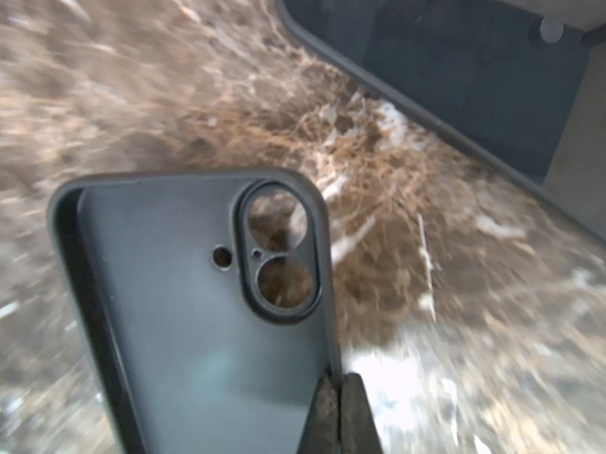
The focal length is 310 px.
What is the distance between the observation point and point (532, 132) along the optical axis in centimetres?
7.4

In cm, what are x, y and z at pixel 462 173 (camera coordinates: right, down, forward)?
(4.9, -1.6, 8.9)

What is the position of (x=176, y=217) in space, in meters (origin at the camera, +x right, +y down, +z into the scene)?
(-0.039, -0.003, 0.102)

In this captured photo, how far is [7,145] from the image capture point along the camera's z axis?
11.9cm

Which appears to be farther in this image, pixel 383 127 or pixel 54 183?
pixel 54 183

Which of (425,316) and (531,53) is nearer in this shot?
(531,53)

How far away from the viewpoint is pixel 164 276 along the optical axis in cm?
10.9

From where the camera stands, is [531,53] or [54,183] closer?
[531,53]

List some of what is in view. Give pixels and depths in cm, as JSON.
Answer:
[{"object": "phone case", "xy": [197, 324], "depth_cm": 11.1}]

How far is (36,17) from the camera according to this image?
106 mm

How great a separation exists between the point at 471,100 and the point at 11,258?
16.8 centimetres

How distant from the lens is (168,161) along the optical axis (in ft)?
0.355

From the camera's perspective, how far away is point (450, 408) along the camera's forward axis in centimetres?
10.7

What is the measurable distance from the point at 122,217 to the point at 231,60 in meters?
0.059

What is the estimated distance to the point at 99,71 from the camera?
106mm

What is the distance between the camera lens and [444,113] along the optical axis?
3.06 inches

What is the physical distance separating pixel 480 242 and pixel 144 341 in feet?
0.393

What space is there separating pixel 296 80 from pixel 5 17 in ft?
0.311
